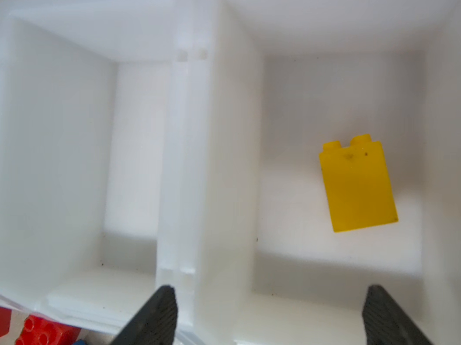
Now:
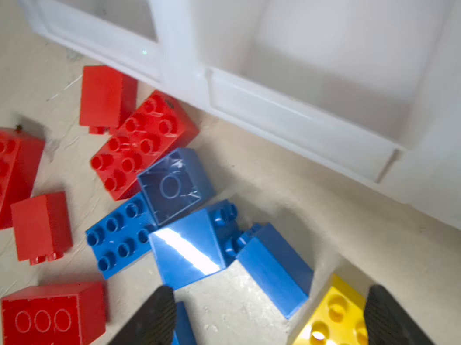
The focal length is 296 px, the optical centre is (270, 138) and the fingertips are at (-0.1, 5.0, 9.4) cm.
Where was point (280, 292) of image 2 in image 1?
out of view
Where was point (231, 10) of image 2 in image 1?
[53, 243]
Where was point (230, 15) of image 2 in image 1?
[55, 245]
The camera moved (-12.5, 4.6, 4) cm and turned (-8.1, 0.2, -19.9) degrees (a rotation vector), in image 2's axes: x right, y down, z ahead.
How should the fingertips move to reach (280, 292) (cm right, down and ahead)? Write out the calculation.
In image 1: out of view, so can't triangulate
Depth ≈ 14.7 cm
Right of the camera ≈ 0.5 cm
Down from the camera ≈ 7.2 cm
Offset = (right, down, depth) - fingertips = (0.5, 7.2, 14.7) - (-0.1, 5.0, 9.4) = (0.6, 2.2, 5.3) cm
Between the fingers? no
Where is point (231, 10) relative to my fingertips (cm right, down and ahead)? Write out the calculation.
In image 1: (53, 243)
Lens distortion: small
Corrected for the turn = (53, 243) rotated by (8.1, -0.2, 19.9) degrees = (41, 121)
Disparity in x = 41 - 231 = -190 px
Pixels from centre = 41 - 270 = -229 px
Depth = (focal length · move right - pixels from centre · move ahead) / disparity = (296 · (-12.5) - (-229) · 4) / (-190) = (-3700 - (-916)) / (-190) = -2784 / (-190) = 14.7 cm
Right of the camera ≈ -1.9 cm
Down from the camera ≈ -5.9 cm
Offset = (right, down, depth) - fingertips = (-1.9, -5.9, 14.7) - (-0.1, 5.0, 9.4) = (-1.8, -10.9, 5.3) cm
Between the fingers? no
